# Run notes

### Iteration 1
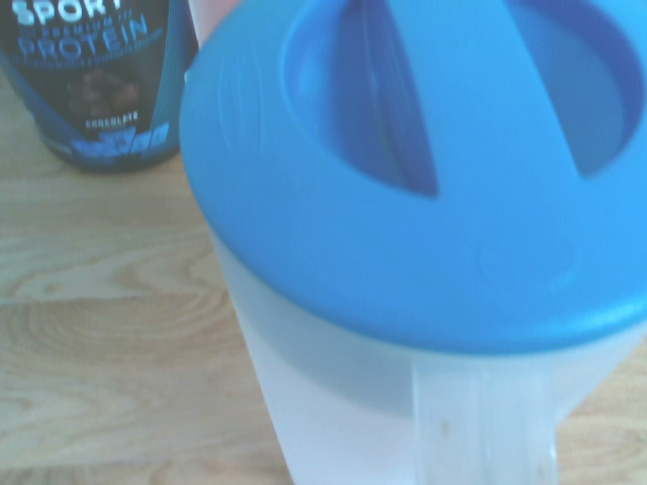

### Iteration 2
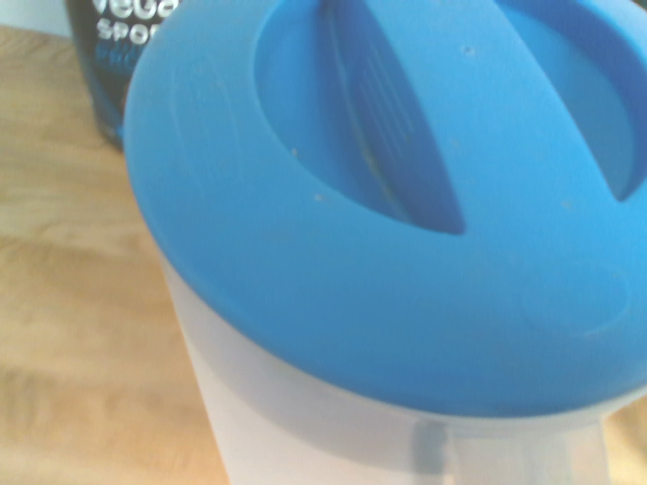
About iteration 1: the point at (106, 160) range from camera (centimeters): 40
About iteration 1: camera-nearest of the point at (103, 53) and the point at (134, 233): point at (103, 53)
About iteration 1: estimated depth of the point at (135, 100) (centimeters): 37
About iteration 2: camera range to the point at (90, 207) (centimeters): 48
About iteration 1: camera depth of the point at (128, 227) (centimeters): 40
